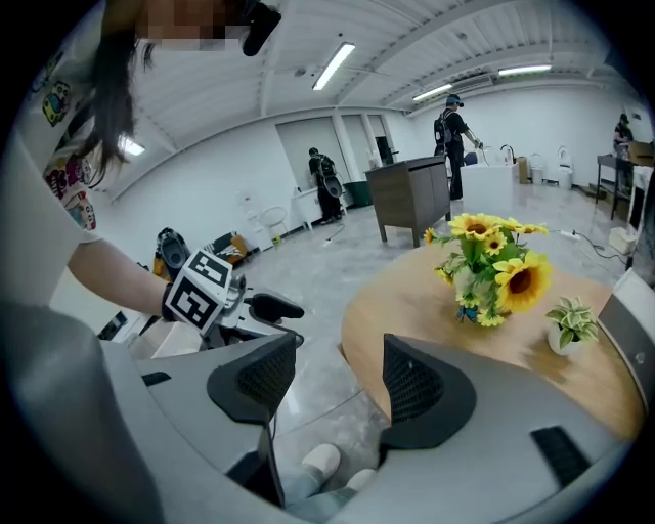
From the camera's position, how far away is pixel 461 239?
0.698 feet

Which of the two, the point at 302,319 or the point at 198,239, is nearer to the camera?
the point at 302,319

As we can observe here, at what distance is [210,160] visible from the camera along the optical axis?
236.0 centimetres

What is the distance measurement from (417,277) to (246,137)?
4120 millimetres

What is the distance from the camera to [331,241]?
7.325ft

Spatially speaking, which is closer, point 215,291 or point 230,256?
point 215,291

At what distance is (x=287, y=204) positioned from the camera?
3338mm

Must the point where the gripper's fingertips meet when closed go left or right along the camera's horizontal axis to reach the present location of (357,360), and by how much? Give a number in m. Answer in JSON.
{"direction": "right", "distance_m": 0.045}

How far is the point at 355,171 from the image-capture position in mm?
3816

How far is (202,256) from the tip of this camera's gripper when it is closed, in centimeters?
18.8

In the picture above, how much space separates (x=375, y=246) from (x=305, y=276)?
2.642ft

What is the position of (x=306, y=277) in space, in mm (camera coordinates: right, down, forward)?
(-293, 168, 1524)

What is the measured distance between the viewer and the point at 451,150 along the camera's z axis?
168.4cm

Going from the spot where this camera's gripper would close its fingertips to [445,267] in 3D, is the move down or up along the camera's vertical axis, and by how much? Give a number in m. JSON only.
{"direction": "up", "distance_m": 0.041}

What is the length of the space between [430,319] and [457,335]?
5.8 centimetres

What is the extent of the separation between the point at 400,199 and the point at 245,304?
4.323 ft

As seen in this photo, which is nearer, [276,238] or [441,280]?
[441,280]

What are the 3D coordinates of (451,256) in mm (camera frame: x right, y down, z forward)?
(216, -9, 248)

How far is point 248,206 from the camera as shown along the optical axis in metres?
2.81

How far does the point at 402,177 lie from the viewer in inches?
41.25

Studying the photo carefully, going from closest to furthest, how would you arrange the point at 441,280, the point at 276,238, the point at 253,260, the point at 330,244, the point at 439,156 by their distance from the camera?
the point at 441,280 < the point at 439,156 < the point at 330,244 < the point at 253,260 < the point at 276,238

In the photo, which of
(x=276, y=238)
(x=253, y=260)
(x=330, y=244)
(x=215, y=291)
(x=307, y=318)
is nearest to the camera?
(x=215, y=291)

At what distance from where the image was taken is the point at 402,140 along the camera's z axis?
4.10 m

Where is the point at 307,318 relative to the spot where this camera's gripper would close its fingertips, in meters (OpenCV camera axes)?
(-0.186, 0.343, 0.905)

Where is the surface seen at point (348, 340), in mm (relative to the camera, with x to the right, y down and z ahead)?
(25, 153, 279)

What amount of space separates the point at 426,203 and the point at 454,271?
4.123 ft

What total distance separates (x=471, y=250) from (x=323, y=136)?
449.5 cm
